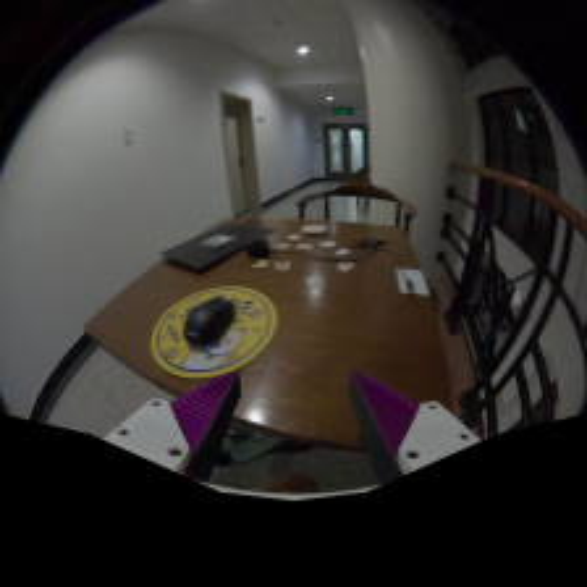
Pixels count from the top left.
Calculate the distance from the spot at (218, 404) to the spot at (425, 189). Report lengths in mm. About 1600 mm.
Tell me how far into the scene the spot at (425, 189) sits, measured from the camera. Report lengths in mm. I'd say 1206 mm.
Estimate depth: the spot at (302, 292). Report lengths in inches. Maybe 16.7 in.
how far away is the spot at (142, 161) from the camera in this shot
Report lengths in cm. I'd estimate 141.6 cm.
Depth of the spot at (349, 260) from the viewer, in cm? The camera is 52.1 cm from the spot at (349, 260).
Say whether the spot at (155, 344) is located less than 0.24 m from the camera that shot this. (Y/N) N.
